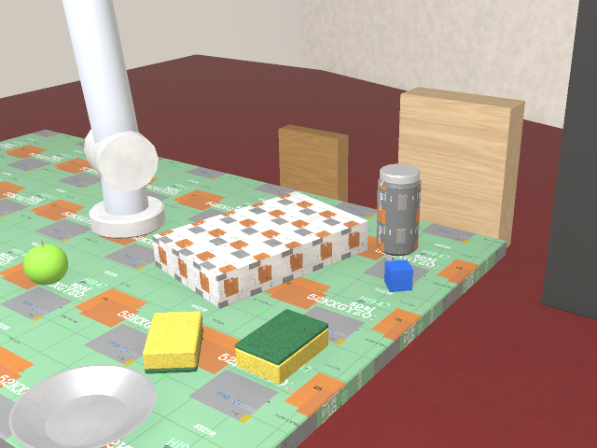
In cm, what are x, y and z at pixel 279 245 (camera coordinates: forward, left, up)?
(114.2, 3.0, -3.3)

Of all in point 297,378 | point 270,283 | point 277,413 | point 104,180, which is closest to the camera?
point 277,413

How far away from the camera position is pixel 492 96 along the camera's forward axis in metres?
2.78

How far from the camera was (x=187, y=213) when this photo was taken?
1.42 m

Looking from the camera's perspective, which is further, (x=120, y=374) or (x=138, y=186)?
(x=138, y=186)

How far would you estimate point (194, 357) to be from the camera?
3.010 feet

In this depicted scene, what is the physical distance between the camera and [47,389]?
2.854 feet

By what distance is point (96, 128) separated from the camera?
1262mm

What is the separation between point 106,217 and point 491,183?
70.63 inches

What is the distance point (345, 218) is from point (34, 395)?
581mm

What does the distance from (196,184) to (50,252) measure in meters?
0.49

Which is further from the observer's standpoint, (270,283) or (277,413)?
(270,283)

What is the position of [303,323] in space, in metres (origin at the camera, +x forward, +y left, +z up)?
(0.964, -0.007, -0.131)

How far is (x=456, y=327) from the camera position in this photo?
7.815ft

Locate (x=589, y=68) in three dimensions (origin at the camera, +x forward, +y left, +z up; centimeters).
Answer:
(215.7, -85.8, 45.8)

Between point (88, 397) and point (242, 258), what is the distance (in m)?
0.32

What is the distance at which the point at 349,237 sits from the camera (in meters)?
1.21

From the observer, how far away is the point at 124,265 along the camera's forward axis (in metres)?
1.21

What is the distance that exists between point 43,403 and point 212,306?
29.6 centimetres

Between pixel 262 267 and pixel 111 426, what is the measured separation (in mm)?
357

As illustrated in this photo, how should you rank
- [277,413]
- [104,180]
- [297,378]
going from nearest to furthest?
[277,413], [297,378], [104,180]

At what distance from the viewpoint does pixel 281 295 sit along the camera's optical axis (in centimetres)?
110.7

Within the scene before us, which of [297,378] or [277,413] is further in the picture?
[297,378]
